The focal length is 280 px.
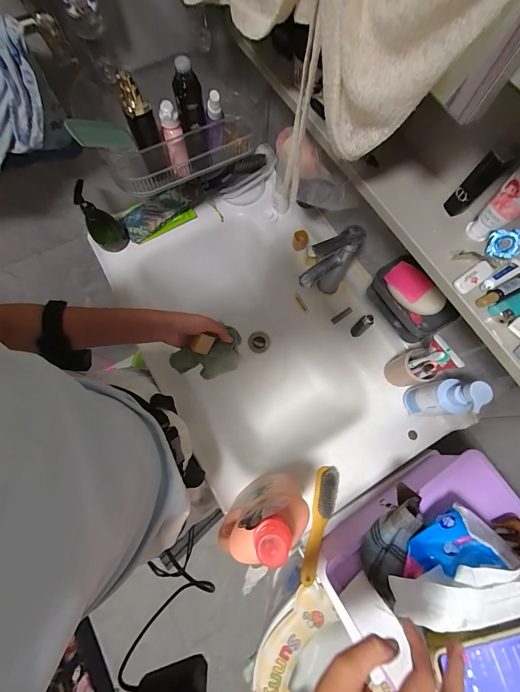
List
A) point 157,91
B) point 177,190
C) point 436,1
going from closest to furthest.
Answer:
point 436,1
point 157,91
point 177,190

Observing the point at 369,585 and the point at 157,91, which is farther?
the point at 157,91

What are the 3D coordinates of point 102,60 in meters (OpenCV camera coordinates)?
(-0.236, -0.428, 0.421)

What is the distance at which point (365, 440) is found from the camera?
1.876 ft

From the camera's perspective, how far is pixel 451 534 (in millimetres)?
377

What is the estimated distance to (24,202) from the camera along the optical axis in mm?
555

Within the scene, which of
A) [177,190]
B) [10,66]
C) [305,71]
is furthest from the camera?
[177,190]

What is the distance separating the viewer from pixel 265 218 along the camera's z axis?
0.698 meters

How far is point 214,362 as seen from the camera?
491mm

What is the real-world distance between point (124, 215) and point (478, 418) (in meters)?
0.871

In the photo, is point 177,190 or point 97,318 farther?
point 177,190

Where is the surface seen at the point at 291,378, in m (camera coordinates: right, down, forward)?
(0.082, 0.084, 0.720)

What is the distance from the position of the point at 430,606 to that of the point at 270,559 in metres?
0.216

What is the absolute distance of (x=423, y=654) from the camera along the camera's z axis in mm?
232

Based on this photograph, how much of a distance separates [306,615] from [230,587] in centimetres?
53.7

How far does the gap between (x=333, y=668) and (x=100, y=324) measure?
0.451 metres

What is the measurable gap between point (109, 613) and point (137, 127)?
174.4 cm

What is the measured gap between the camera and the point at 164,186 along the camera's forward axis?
513mm

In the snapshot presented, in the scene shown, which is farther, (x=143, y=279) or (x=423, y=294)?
(x=143, y=279)

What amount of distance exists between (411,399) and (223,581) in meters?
1.171

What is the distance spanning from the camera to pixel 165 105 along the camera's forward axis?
0.423 m

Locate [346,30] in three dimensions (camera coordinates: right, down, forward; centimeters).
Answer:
(6.5, -23.8, 21.2)

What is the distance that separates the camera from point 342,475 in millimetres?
546
